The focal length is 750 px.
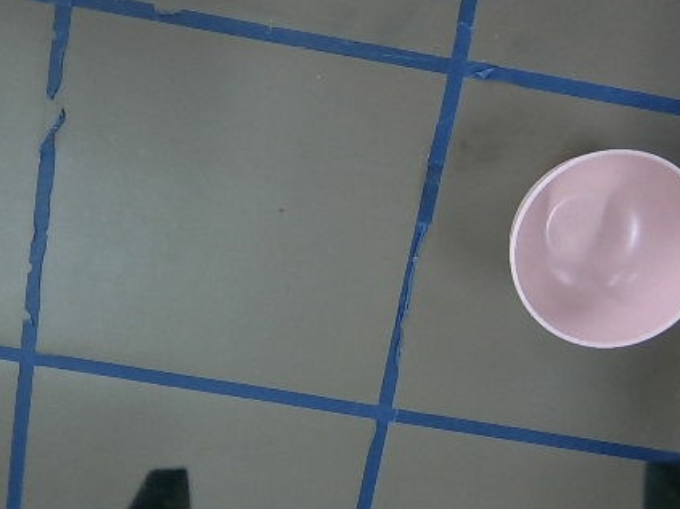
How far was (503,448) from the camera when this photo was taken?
1.722ft

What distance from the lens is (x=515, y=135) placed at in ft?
1.53

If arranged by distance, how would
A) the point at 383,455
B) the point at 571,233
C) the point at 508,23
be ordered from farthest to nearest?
1. the point at 383,455
2. the point at 571,233
3. the point at 508,23

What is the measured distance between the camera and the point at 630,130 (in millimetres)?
467

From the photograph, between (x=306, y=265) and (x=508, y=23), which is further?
(x=306, y=265)

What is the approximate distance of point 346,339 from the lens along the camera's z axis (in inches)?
19.84

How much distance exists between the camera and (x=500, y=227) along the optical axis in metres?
0.48

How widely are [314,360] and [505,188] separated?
17.1 cm

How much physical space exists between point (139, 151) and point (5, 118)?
0.08m

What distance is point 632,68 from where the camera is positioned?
456 millimetres

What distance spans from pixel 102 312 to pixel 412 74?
255 mm

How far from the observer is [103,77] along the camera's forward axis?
18.07 inches

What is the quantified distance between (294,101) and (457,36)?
0.355 feet

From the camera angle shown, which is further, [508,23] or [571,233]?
[571,233]

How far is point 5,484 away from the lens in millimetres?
535

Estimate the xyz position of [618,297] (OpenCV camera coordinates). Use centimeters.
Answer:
(17.6, 2.8, 47.2)

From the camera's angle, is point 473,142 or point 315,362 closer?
point 473,142

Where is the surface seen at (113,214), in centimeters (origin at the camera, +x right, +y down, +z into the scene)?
(-14.5, -2.6, 48.2)

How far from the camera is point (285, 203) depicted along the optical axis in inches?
18.87

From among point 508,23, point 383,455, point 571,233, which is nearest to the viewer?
point 508,23

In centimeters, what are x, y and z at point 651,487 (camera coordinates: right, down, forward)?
(5.9, 4.4, 14.3)

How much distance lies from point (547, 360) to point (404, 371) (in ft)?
0.32

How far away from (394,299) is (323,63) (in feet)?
0.53
